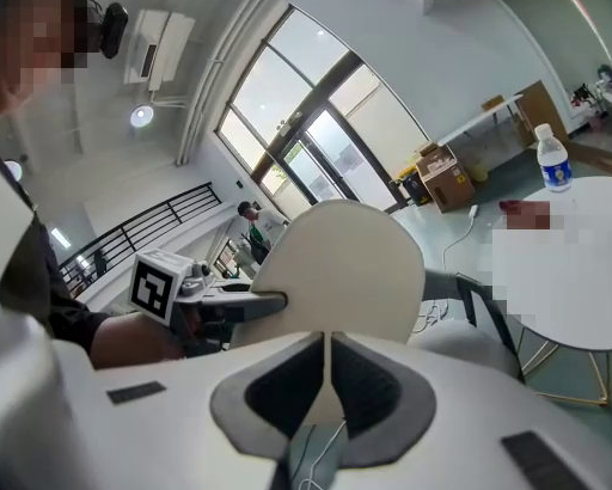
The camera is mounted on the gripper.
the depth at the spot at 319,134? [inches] 121.5 in.
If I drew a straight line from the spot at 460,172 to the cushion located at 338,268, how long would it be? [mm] 2288 mm.
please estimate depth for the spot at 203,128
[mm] 3853 mm.
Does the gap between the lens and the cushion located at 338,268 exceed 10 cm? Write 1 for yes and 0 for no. 1
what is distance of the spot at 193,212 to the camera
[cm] 423.0 cm.
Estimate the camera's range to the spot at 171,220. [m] 3.840 m.
